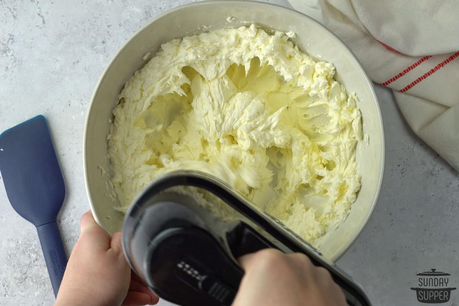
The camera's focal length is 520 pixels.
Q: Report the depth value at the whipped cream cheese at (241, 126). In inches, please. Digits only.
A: 18.4
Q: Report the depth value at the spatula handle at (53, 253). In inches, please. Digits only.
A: 20.0
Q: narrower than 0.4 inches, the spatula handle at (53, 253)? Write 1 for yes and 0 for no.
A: 0
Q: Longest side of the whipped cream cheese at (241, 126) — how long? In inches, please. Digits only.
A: 8.7
